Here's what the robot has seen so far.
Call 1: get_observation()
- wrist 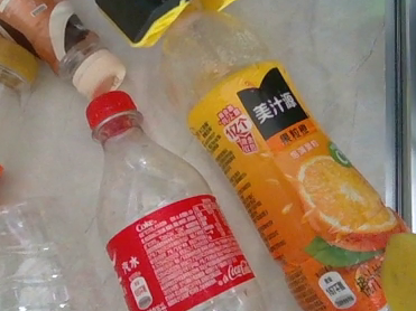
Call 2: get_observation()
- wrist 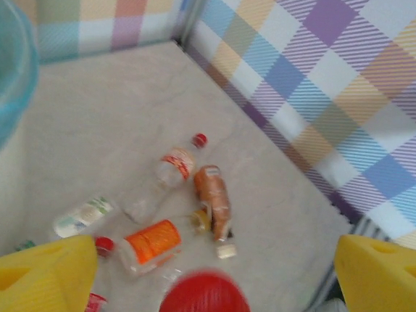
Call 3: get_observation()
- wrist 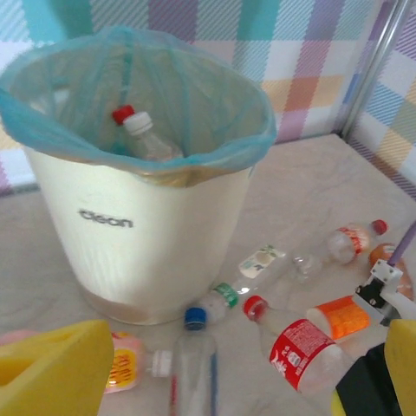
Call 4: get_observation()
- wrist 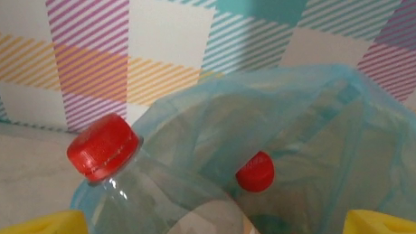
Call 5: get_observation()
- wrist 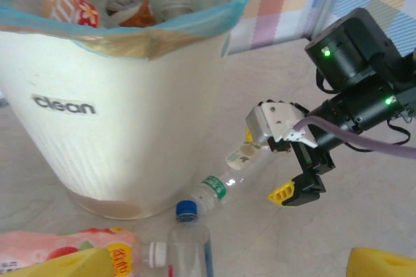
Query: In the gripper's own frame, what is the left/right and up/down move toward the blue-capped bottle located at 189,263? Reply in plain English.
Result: The gripper is lined up with the blue-capped bottle located at 189,263 once it moves 5 cm left and 20 cm down.
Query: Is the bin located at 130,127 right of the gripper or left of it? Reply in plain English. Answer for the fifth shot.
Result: To bring the tool in line with the bin located at 130,127, nudge it left.
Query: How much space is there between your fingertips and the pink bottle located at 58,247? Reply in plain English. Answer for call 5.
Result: The pink bottle located at 58,247 sits 31 cm from the gripper's fingertips.
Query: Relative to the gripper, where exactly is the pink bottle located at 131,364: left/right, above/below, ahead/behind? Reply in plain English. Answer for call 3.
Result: In the tool frame, the pink bottle located at 131,364 is offset from the fingertips by 13 cm left, 26 cm down and 20 cm forward.
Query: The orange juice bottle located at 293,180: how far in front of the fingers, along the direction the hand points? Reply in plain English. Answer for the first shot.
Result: The axial distance from the jaws to the orange juice bottle located at 293,180 is 9 cm.
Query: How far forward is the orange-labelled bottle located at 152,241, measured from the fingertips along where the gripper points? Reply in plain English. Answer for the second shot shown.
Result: Moving straight along its axis, the tool tip reaches the level of the orange-labelled bottle located at 152,241 after 24 cm.
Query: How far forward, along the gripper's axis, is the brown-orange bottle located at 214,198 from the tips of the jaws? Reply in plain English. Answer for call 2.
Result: The forward distance from the fingertips along the gripper's axis to the brown-orange bottle located at 214,198 is 35 cm.
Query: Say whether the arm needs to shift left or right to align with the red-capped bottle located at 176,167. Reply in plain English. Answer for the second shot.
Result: To grasp the red-capped bottle located at 176,167, the jaws have to slide left.
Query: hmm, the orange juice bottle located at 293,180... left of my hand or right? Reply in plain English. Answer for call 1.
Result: With respect to the fingers, the orange juice bottle located at 293,180 is located on the right.
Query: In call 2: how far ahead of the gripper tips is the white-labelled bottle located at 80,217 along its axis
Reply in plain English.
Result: The approach depth from the fingertips to the white-labelled bottle located at 80,217 is about 24 cm.
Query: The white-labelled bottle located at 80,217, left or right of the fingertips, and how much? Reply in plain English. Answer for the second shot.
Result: With respect to the gripper tips, the lateral displacement of the white-labelled bottle located at 80,217 is 19 cm left.
